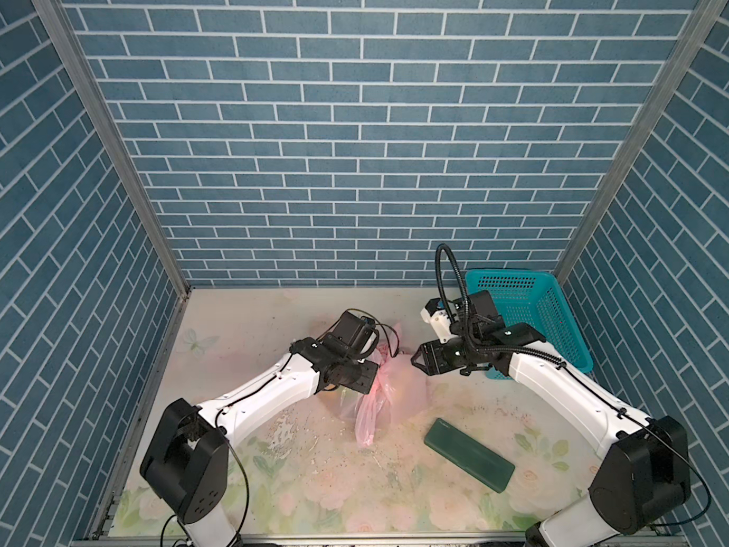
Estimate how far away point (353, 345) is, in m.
0.684
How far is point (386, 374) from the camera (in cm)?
90.4
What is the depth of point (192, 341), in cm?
111.0
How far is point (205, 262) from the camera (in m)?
1.210
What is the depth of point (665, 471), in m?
0.472
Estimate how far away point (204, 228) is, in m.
1.108
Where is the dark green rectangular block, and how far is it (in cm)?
(483, 463), 87.3 cm
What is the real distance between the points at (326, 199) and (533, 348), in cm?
67.7
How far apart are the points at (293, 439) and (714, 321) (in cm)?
88.0
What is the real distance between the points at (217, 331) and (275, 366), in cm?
62.7
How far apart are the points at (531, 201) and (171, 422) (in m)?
1.011
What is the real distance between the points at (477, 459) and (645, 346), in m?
0.464
